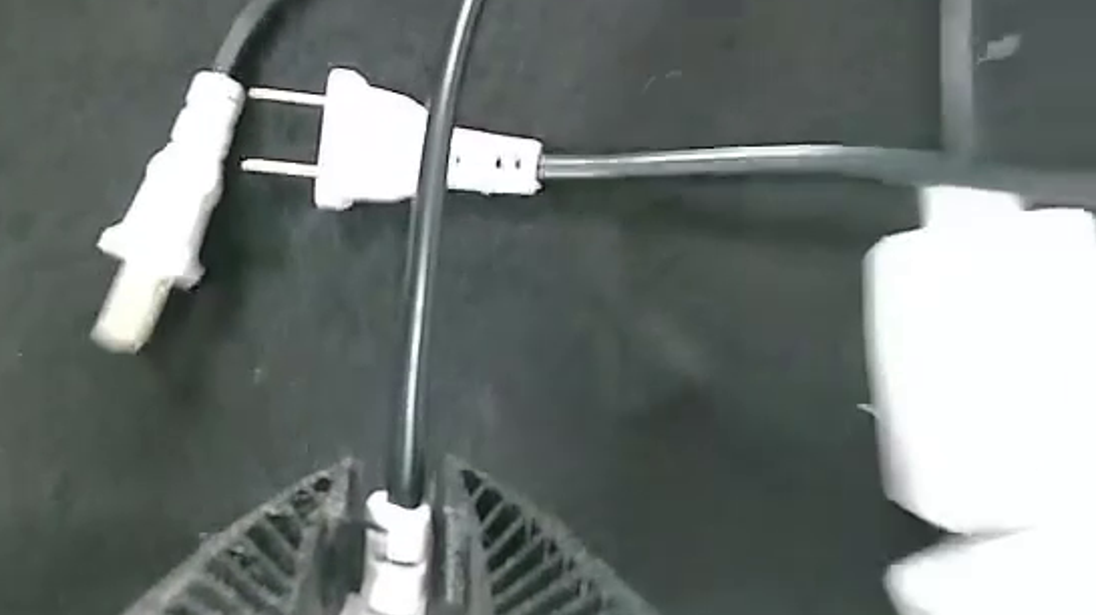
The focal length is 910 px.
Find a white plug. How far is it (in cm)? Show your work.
Position in the image: (155, 242)
Opposite edges: (100, 342), (244, 96)
Size in pixels = √((244 − 100)² + (342 − 96)²) = 285 px
Real size ≈ 5.6 cm
Distance = focal length × real size / size in pixels = 910 × 5.6 / 285 = 17.9 cm
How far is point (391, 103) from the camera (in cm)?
16.8
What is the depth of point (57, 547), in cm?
18.9
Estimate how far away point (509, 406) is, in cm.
17.4
